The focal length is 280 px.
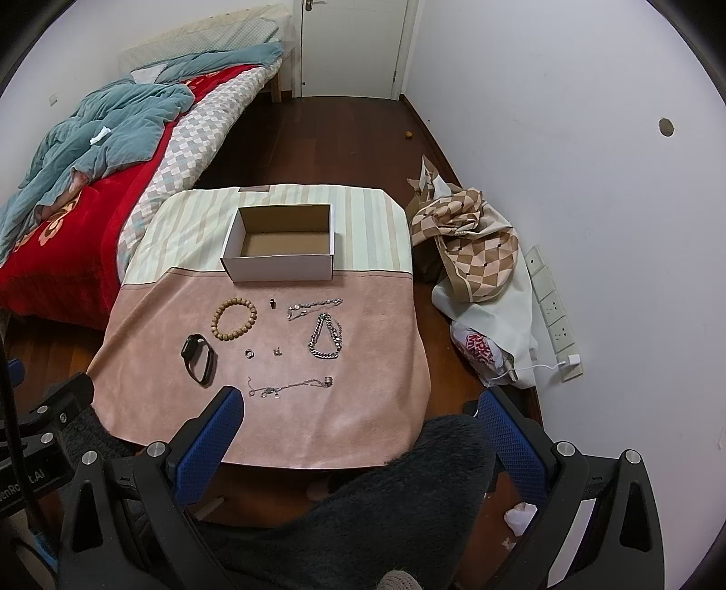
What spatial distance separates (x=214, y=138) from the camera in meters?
0.72

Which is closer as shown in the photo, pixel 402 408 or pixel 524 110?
pixel 402 408

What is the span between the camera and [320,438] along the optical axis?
0.35m

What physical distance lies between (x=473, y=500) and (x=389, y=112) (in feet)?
7.74

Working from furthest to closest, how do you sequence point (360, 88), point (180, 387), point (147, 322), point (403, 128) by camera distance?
point (360, 88)
point (403, 128)
point (147, 322)
point (180, 387)

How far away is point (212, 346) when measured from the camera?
1.307 feet

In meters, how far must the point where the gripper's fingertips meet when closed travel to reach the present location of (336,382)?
0.28

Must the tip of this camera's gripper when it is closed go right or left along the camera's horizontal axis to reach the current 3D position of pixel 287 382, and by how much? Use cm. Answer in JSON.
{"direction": "left", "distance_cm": 10.7}

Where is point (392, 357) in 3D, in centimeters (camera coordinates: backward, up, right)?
(-42.4, -7.5, 4.9)

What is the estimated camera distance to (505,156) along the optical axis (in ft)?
2.85

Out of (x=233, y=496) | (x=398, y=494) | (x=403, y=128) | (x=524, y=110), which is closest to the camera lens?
(x=398, y=494)

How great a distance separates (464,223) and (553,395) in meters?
0.63

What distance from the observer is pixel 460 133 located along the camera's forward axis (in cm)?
117.9

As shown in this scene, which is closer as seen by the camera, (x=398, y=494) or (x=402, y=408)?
(x=398, y=494)

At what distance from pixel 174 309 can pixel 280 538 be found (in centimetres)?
40.6

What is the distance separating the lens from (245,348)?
0.40 m

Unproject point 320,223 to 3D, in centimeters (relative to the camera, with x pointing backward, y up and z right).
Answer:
(-50.9, 16.0, -7.7)

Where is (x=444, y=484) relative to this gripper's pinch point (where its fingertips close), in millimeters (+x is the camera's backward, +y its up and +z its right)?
(-165, -187, 105)

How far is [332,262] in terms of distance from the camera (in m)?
0.43

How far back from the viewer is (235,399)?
99 mm

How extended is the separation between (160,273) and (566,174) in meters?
1.06

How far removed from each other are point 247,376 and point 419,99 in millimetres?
2152

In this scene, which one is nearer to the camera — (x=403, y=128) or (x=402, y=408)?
(x=402, y=408)

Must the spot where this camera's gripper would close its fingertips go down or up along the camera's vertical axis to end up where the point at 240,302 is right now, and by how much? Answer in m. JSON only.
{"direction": "up", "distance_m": 0.047}

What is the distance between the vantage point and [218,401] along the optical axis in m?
0.09

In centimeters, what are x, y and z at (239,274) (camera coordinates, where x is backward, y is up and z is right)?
(-44.0, 5.6, -20.4)

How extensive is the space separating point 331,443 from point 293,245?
349mm
